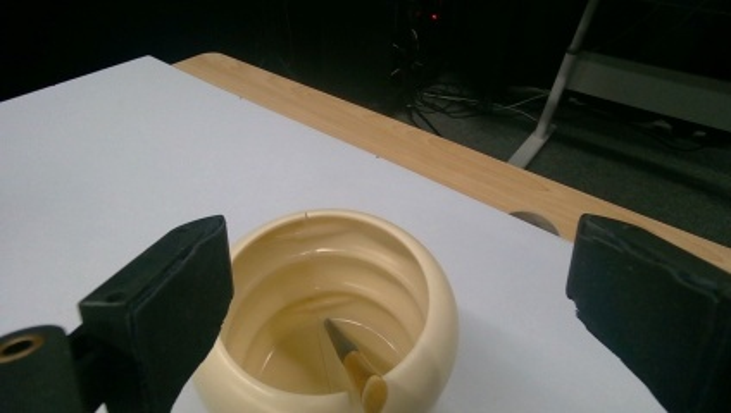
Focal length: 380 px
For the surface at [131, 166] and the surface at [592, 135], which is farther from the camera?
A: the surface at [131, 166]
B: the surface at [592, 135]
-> B
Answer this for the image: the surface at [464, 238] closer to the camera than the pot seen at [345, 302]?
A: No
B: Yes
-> A
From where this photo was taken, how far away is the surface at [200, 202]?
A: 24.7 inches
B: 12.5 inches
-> B
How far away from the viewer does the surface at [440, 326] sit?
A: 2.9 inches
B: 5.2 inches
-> B
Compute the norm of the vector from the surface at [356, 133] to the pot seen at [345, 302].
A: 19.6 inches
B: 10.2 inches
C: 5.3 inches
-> B
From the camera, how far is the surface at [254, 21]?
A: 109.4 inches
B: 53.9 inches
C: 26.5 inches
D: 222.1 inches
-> B
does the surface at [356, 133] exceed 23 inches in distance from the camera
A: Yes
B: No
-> B
